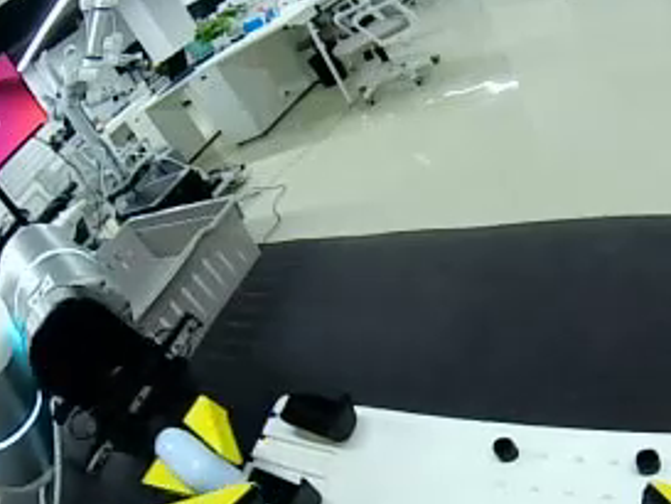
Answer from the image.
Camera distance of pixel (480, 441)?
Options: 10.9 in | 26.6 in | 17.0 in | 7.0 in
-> 10.9 in
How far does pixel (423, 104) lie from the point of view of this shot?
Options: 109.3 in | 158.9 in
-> 109.3 in
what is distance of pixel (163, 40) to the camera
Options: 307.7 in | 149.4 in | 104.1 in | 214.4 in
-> 214.4 in
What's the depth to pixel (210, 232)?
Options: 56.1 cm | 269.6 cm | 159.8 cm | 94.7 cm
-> 56.1 cm
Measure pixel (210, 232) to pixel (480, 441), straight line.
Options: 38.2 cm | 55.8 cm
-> 38.2 cm
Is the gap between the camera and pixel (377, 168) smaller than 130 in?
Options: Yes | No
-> Yes
